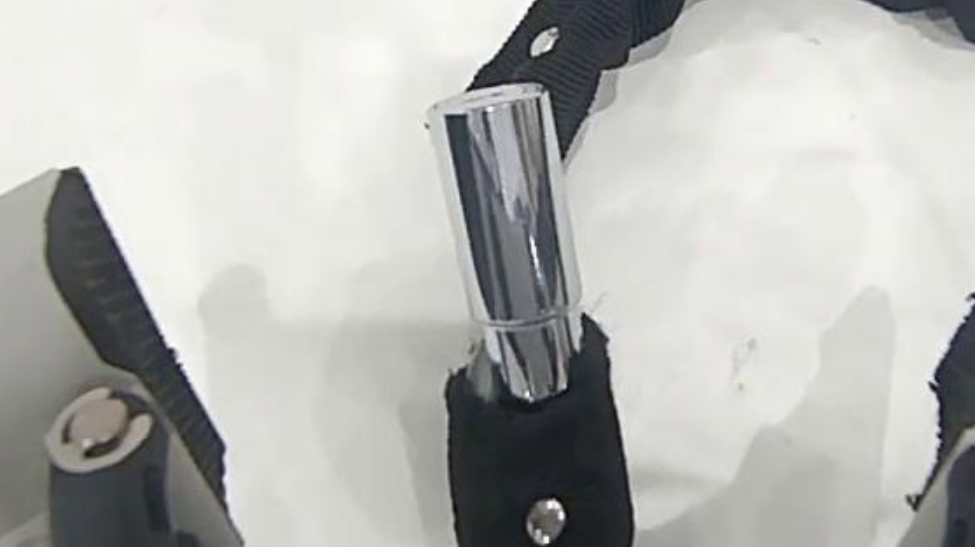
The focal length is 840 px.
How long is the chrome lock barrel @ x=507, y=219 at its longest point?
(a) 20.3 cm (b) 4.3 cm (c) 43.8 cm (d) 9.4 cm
b

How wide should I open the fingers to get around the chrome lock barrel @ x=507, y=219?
1.6 cm

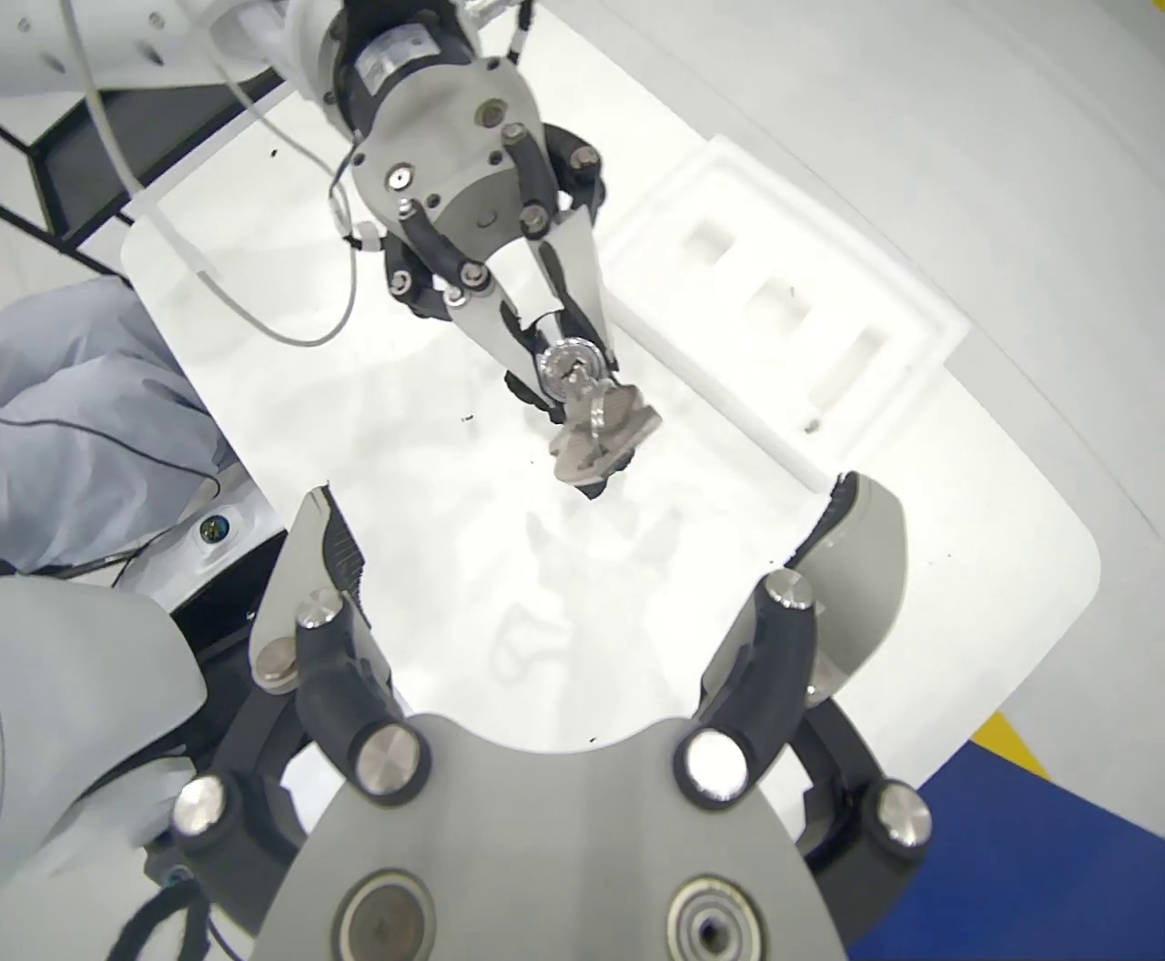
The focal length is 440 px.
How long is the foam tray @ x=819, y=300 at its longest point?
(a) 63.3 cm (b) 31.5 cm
b

